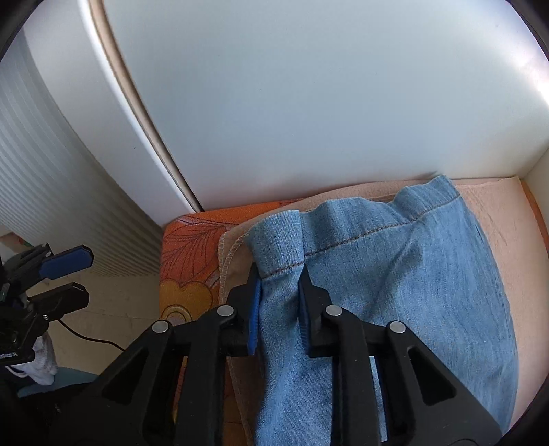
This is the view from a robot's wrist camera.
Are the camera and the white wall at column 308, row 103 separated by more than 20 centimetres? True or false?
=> False.
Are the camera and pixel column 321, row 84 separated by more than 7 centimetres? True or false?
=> True.
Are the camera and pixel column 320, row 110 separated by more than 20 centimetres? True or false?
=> False.
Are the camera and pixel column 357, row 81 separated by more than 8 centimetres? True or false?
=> True.
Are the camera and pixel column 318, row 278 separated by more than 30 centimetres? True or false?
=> False.
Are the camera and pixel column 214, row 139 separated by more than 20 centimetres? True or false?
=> False.
